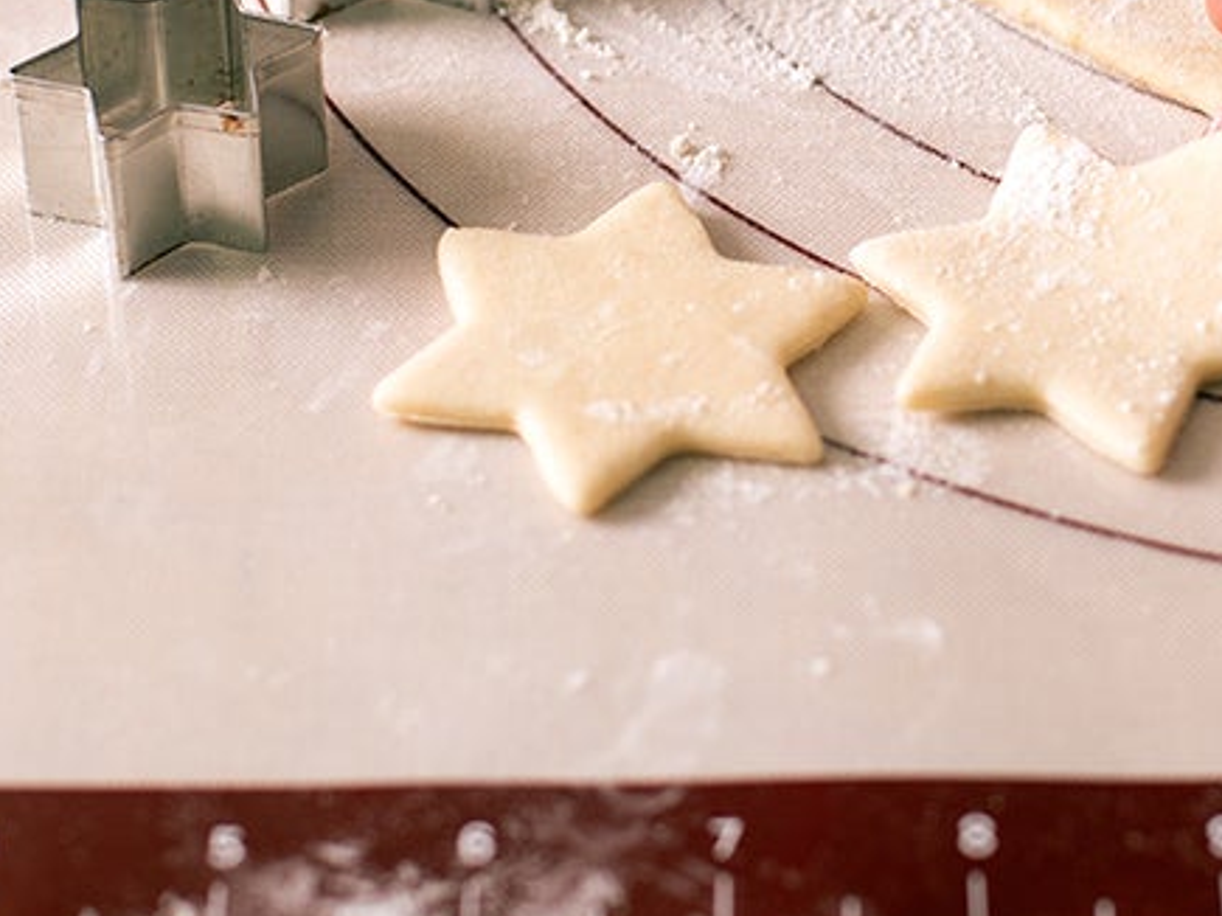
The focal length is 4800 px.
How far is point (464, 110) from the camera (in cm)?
57.0
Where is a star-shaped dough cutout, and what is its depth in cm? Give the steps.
Pixel: (622, 347)
Endpoints: (375, 389), (861, 313)
Span in pixels = sqrt((861 - 375)^2 + (389 - 313)^2) = 492 px
True span: about 5.5 cm
Depth = focal length * true span / span in pixels = 4800 * 5.5 / 492 = 53.7 cm
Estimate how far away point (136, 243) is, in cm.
54.3
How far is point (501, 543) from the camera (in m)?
0.517
